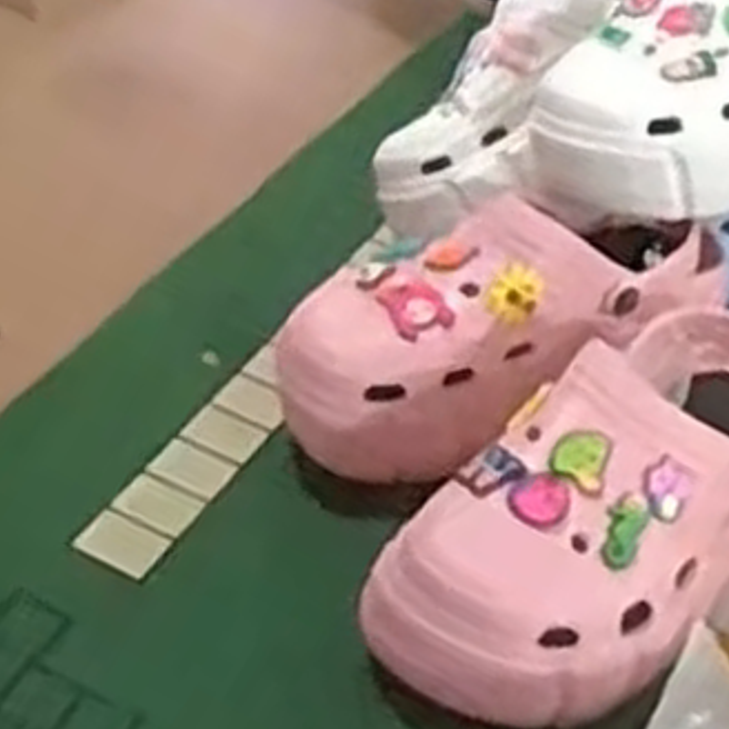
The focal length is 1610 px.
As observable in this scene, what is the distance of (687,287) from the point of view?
826mm

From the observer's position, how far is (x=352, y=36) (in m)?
1.208

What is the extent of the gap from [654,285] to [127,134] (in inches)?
16.10

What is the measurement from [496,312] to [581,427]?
99 millimetres

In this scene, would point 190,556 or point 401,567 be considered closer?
point 401,567

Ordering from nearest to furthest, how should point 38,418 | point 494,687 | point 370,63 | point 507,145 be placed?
point 494,687
point 38,418
point 507,145
point 370,63

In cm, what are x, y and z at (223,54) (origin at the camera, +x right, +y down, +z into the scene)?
(-10.2, -22.5, 116.1)

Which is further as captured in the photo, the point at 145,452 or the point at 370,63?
the point at 370,63

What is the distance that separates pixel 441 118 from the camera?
0.918 metres

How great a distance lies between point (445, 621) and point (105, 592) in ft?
0.560

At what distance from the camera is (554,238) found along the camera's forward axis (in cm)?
79.0

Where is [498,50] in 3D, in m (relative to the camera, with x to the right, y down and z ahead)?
(0.077, -0.180, 0.919)

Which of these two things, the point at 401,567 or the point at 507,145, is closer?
the point at 401,567

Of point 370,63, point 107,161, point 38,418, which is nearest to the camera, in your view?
point 38,418

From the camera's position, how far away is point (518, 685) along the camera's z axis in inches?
26.07

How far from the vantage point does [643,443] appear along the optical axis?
0.701 m

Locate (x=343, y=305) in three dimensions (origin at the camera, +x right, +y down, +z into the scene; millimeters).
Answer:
(-11, -30, 808)

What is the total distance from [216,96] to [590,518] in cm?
54.2

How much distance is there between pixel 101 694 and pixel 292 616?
0.095 meters

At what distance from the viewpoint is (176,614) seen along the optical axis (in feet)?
2.401

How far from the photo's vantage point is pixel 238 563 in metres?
0.762

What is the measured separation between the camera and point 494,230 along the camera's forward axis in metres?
0.796

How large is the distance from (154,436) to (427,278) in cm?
16.3
